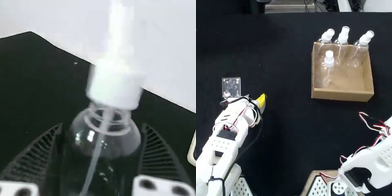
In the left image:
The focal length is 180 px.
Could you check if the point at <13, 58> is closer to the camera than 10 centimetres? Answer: No
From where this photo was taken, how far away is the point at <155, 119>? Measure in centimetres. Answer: 26.8 centimetres
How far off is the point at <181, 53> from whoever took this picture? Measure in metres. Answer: 0.314 metres
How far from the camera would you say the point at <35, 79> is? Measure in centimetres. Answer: 28.2 centimetres
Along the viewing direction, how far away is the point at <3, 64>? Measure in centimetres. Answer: 29.7 centimetres
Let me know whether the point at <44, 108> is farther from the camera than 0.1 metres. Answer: Yes
